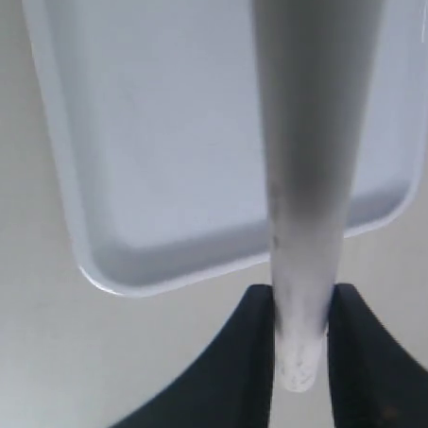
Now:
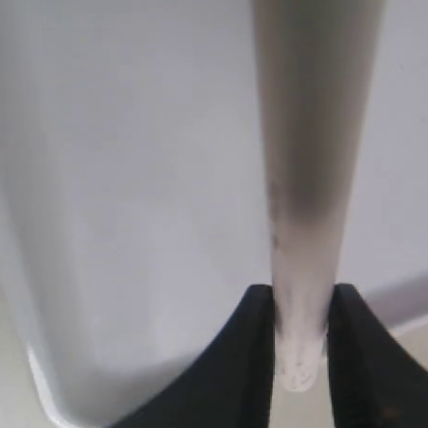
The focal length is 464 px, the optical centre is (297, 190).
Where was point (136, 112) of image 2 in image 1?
[154, 37]
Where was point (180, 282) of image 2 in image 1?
[182, 175]
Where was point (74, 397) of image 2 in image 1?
[101, 258]
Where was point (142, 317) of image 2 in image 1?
[152, 201]
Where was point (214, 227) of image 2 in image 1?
[207, 133]
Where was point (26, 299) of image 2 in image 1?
[71, 174]
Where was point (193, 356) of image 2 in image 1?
[189, 238]
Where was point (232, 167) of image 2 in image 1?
[222, 86]
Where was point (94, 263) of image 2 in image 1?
[120, 152]
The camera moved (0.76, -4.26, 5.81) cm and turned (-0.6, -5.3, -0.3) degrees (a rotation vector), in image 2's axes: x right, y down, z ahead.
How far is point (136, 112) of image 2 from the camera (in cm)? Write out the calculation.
In image 1: (154, 37)
Lens distortion: small
With the camera's turn undone = (154, 37) rotated by (0.6, 5.3, 0.3) degrees = (200, 35)
Parallax in y = 35 − 112 = -77 px
Pixels from centre = 35 − 190 = -155 px
Depth = (focal length × move down − pixels from centre × move ahead) ÷ parallax = (464 × (-4.26) − (-155) × 5.81) ÷ (-77) = (-1976.64 − (-900.55)) ÷ (-77) = -1076.09 ÷ (-77) = 14.0 cm
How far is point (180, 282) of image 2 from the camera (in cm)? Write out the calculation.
In image 1: (182, 175)
Lens distortion: small
With the camera's turn undone = (182, 175) rotated by (0.6, 5.3, 0.3) degrees = (227, 170)
Parallax in y = 170 − 282 = -112 px
Pixels from centre = 170 − 190 = -20 px
Depth = (focal length × move down − pixels from centre × move ahead) ÷ parallax = (464 × (-4.26) − (-20) × 5.81) ÷ (-112) = (-1976.64 − (-116.2)) ÷ (-112) = -1860.44 ÷ (-112) = 16.6 cm
